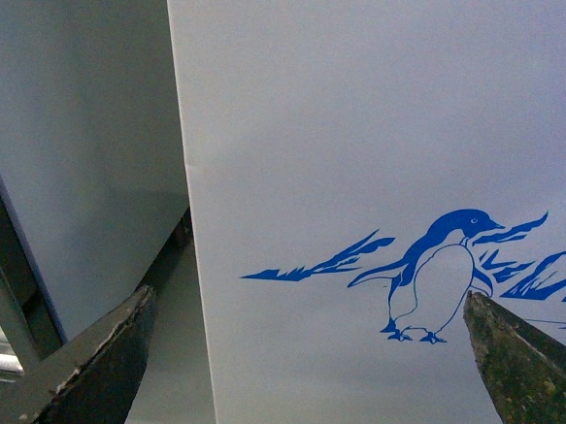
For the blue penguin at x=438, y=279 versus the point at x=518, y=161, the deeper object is the blue penguin at x=438, y=279.
